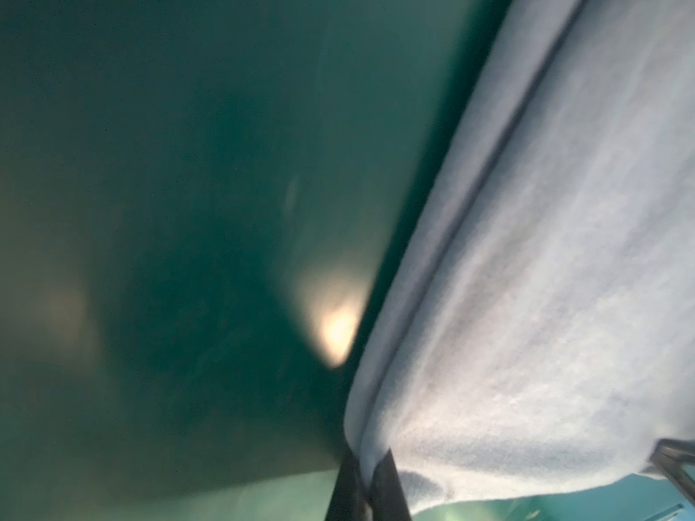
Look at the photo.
[INFO] distance from camera to pixel 445,476: 11 centimetres.
[INFO] nearest to cam (pixel 625,363|pixel 275,183): Pixel 275,183.
[INFO] camera-to-pixel 250,475 distance: 8 centimetres.
